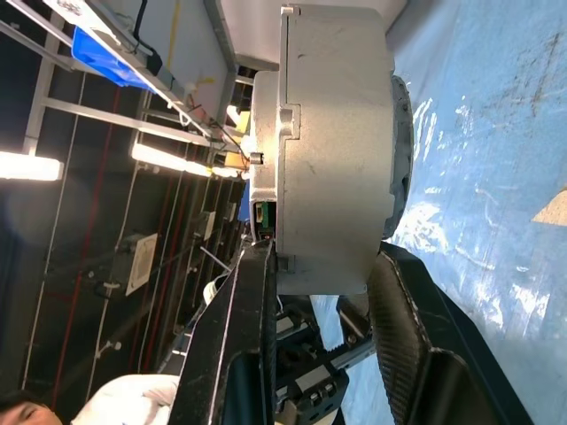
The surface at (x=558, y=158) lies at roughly 19 cm from the camera.
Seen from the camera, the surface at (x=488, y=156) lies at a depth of 26 cm.
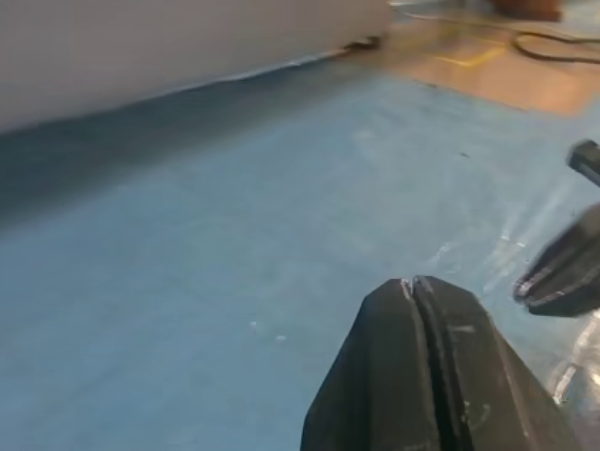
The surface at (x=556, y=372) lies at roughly 25 cm from the camera.
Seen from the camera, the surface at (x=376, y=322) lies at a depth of 8 cm.
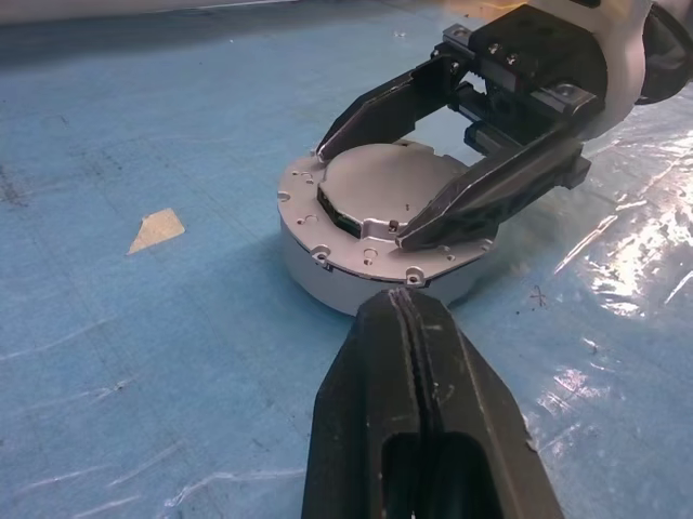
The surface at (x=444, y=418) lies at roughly 6 cm from the camera.
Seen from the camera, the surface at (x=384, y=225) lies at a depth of 16 cm.
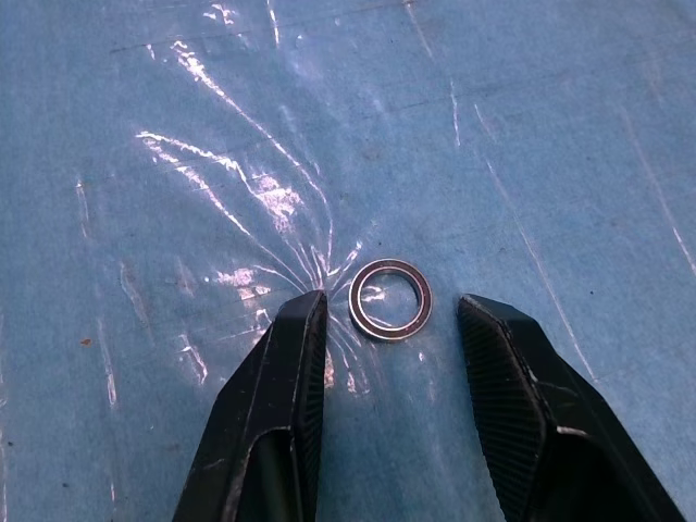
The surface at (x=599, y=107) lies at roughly 13 cm from the camera.
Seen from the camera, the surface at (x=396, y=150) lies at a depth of 12 cm.
